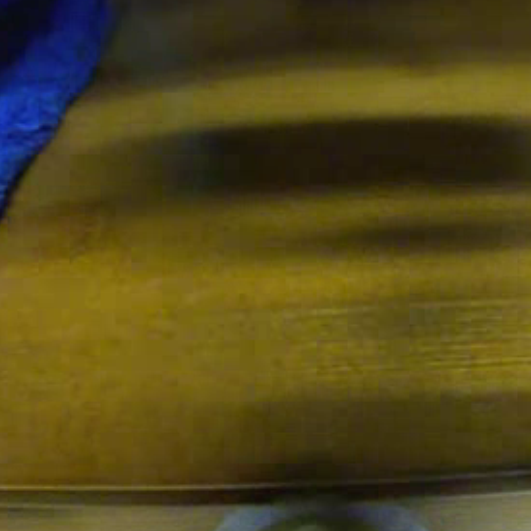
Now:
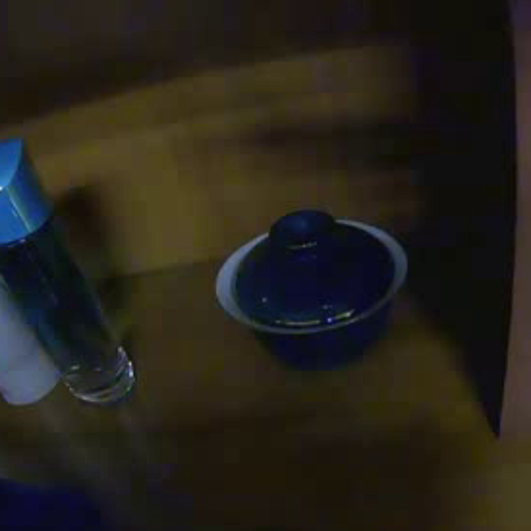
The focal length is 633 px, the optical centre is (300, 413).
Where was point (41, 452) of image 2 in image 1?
hidden
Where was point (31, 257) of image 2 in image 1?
out of view
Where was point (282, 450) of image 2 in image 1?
out of view
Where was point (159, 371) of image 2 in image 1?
out of view
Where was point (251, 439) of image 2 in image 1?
out of view
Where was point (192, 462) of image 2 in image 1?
out of view
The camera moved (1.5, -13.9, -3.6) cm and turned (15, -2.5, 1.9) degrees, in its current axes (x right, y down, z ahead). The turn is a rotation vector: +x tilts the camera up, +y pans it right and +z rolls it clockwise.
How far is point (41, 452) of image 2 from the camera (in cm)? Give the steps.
Same point in image 1: hidden, so can't triangulate
Depth ≈ 26.9 cm
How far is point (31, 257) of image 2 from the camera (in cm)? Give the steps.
Same point in image 1: out of view, so can't triangulate
Depth ≈ 21.7 cm
